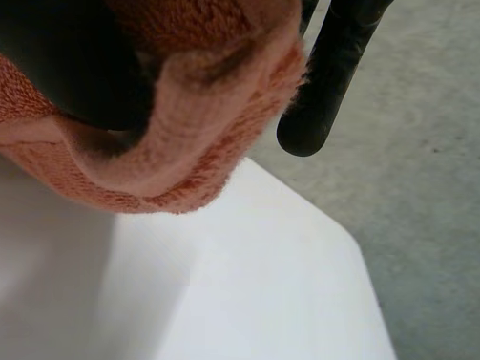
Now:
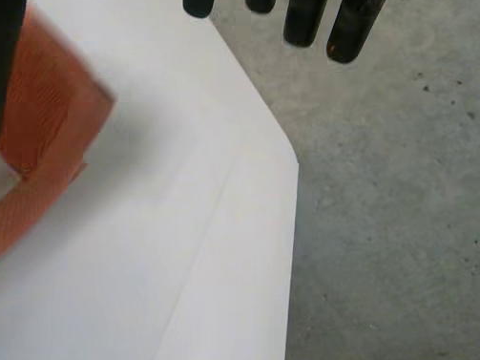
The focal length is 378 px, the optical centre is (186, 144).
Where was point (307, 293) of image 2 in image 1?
out of view
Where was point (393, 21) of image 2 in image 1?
[384, 111]
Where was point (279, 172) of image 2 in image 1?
[345, 259]
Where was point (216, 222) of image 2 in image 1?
[317, 322]
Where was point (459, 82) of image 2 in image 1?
[459, 138]
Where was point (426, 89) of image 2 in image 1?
[435, 151]
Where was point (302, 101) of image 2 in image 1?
[339, 191]
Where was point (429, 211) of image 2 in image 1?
out of view
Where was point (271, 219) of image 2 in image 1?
[356, 304]
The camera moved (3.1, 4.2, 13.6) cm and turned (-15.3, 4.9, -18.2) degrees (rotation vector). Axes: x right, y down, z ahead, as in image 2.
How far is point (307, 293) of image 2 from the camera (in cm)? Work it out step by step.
Same point in image 1: out of view, so can't triangulate
Depth by eye ≈ 77.0 cm
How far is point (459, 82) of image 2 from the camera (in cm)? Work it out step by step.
Same point in image 1: (459, 138)
Lens distortion: small
Without the rotation = (459, 138) rotated by (15.3, -4.9, 18.2) degrees = (420, 118)
Parallax in x = 420 - 459 = -39 px
Pixels from centre = 420 - 186 = 234 px
Depth = (focal length · move right - pixels from centre · move ahead) / parallax = (378 · 3.1 - 234 · 13.6) / (-39) = (1171.8 - 3182.4) / (-39) = -2010.6 / (-39) = 51.6 cm
